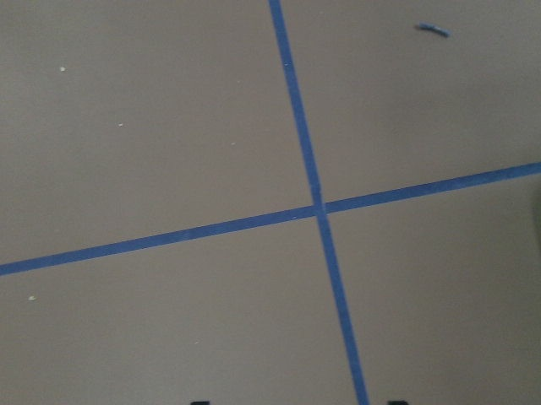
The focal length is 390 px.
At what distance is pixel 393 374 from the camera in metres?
0.34

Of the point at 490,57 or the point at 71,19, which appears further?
the point at 71,19

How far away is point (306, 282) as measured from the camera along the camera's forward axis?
1.140ft

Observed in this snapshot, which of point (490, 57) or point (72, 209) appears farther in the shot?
point (72, 209)

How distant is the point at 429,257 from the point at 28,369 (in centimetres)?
38.2

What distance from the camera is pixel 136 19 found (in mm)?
355

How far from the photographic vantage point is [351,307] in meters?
0.34

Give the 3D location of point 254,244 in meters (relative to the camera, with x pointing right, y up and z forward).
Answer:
(-0.015, -0.035, 0.350)

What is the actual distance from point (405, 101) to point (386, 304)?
0.581ft

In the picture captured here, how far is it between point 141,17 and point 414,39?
243 mm

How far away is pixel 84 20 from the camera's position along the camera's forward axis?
359mm

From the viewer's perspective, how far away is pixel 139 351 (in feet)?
1.18

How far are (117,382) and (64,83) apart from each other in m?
0.28

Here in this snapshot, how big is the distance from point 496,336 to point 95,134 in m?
0.40

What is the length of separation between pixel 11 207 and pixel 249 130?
234 mm

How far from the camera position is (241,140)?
0.35 metres

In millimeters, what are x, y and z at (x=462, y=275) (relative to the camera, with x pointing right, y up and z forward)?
(165, -61, 339)

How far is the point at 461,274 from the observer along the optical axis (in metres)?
0.34

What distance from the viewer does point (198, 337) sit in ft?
1.17

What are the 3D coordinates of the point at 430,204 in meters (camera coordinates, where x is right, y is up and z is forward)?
(0.138, 0.000, 0.340)
